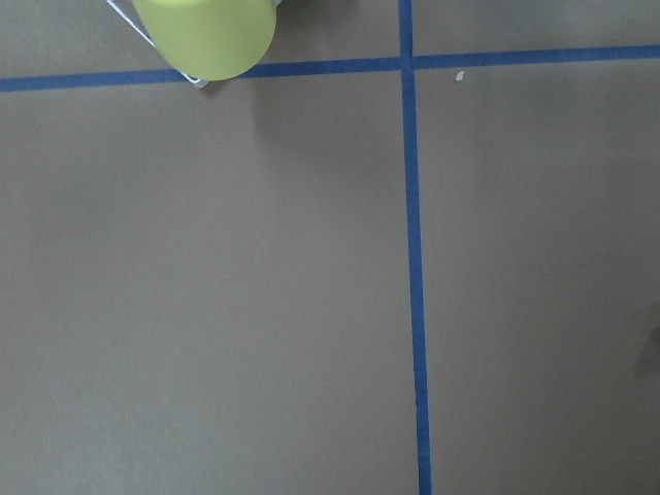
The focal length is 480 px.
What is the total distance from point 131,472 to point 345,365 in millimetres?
191

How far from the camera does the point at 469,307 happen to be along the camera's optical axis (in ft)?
1.230

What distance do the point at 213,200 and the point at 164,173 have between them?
0.140 feet

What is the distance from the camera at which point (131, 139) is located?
36.5cm

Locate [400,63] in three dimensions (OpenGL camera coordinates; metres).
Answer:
(0.053, 0.142, -0.363)

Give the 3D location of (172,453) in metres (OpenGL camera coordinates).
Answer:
(-0.125, -0.161, -0.380)

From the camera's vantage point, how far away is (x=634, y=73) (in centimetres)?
36.6

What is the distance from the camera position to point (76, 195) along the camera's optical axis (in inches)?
14.44

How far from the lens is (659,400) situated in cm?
38.1

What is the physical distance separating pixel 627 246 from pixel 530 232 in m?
0.077

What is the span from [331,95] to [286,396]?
0.236 metres

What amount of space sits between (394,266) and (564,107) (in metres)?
0.178

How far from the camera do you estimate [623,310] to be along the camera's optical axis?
0.376m

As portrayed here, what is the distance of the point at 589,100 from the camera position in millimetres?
367

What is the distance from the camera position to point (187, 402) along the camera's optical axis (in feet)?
1.238

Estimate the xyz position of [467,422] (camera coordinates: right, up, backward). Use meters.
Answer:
(0.109, -0.136, -0.380)

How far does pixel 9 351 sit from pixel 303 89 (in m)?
0.306

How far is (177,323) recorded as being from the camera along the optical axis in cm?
37.4
